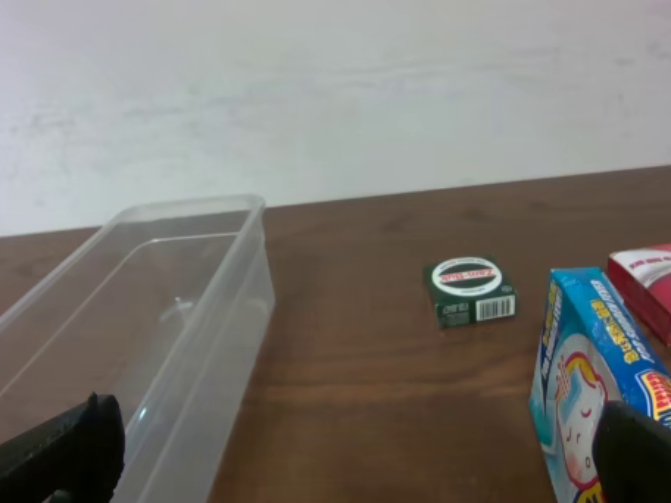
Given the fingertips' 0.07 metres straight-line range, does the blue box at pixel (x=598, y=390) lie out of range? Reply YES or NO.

YES

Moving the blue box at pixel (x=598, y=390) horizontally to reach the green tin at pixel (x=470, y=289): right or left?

left

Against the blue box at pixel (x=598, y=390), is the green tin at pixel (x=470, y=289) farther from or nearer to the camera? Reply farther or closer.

farther

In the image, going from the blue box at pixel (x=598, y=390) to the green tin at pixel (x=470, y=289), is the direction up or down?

up

